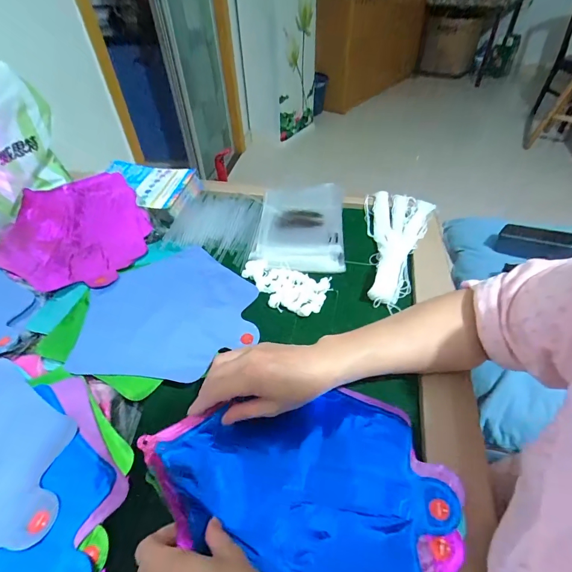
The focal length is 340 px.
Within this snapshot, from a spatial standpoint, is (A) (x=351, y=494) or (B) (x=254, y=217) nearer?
(A) (x=351, y=494)

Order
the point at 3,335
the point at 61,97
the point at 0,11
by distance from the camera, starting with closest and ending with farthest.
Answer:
the point at 3,335 < the point at 0,11 < the point at 61,97

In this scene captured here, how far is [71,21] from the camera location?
117.0 centimetres

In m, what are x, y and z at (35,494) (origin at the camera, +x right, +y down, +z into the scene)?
(-0.220, 0.183, 0.300)

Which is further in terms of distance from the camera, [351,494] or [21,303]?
[21,303]

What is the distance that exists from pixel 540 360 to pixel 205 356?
0.339 metres

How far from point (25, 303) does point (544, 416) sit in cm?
78.6

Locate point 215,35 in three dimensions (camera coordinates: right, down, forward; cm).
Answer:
(-48.2, -170.7, 233.2)

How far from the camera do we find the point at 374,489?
0.312 metres

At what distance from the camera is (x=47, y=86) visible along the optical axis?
1.410 metres

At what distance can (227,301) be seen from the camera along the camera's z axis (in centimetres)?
45.7

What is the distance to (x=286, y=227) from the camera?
60.4 cm

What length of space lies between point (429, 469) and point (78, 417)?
1.147 ft

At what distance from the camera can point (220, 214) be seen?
637mm

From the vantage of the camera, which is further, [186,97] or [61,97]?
[186,97]

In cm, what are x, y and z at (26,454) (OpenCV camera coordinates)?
(-25.0, 16.2, 32.9)

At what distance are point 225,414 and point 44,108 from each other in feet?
2.238

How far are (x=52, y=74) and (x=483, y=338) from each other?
1761 mm

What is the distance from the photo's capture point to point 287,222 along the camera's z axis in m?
0.614

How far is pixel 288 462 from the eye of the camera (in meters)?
0.335

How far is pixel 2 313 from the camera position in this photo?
0.473 metres

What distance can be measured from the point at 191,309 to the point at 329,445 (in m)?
0.239

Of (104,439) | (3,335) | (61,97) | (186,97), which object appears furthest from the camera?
(186,97)
